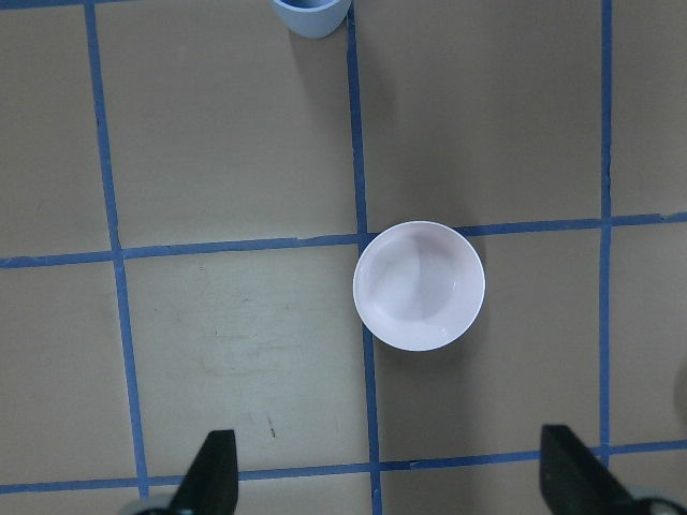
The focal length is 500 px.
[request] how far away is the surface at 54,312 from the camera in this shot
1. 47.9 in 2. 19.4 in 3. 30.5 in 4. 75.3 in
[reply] 2.
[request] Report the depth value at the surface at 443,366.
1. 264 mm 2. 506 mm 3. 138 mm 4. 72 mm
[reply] 2.
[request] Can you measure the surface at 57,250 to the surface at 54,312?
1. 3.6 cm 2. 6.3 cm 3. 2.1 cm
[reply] 2.
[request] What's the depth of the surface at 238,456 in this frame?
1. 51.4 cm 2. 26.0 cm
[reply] 1.
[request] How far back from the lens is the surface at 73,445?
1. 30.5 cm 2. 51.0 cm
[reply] 2.
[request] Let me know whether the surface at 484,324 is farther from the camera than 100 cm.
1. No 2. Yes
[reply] 1.
